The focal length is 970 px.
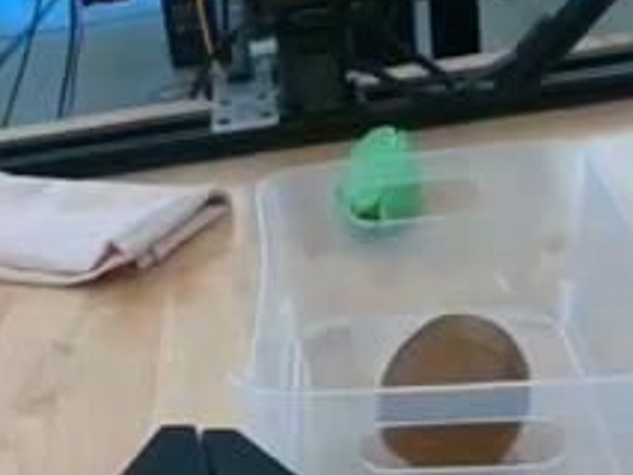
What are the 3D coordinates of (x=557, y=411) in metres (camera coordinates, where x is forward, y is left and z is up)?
(0.289, -0.067, -0.050)

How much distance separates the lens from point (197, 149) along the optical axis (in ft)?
2.429

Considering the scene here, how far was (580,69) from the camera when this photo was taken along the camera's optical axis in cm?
77.3

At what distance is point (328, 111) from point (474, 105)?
0.105 m

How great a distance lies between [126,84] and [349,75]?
9.242ft

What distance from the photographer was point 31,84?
150.90 inches

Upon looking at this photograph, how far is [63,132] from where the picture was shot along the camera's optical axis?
813 mm

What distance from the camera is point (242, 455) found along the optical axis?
9.7cm

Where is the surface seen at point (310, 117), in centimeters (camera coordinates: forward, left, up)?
(74.7, 0.8, 9.0)

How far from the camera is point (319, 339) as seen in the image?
47.8 centimetres

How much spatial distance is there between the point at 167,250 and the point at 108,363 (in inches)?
4.84

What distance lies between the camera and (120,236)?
0.563m

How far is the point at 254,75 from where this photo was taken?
84.3 centimetres

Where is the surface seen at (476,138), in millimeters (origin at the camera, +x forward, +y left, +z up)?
(716, -107, 68)

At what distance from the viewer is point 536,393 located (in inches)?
11.38
